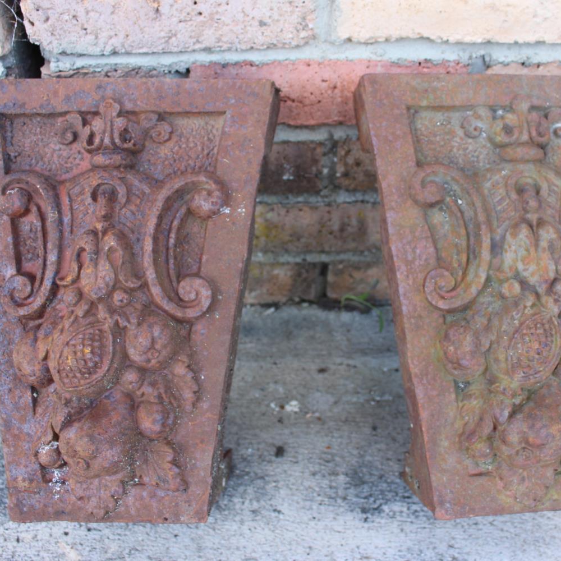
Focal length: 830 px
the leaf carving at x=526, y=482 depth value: 556 mm
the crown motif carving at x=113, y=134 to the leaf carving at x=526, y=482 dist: 360 mm
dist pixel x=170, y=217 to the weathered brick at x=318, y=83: 164 mm
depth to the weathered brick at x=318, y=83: 630 mm
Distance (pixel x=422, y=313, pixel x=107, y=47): 300 mm
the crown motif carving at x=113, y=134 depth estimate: 554 mm
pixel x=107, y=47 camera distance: 609 mm
